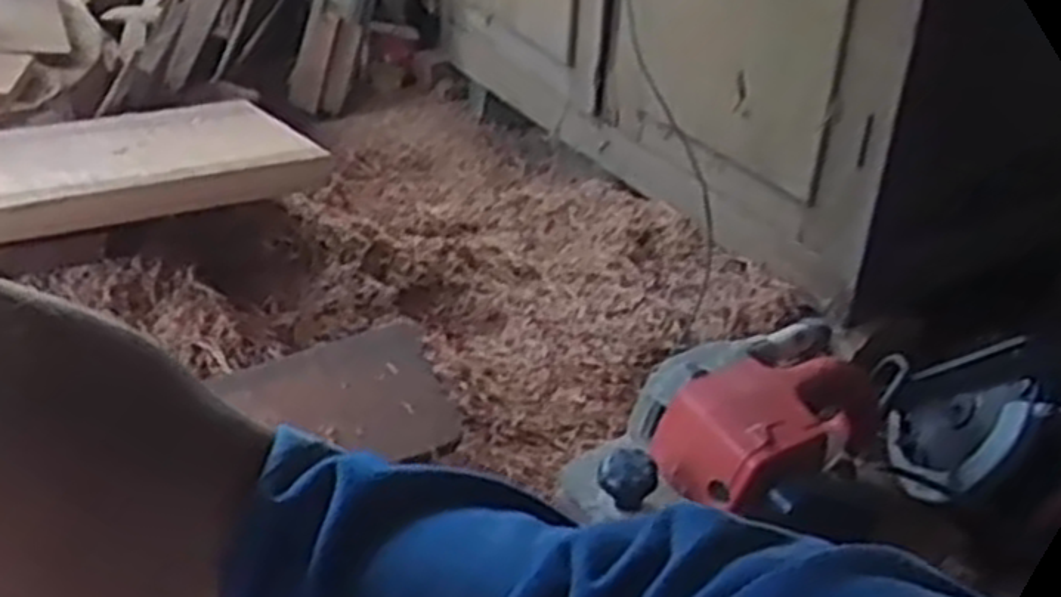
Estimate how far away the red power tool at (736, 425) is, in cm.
106.0
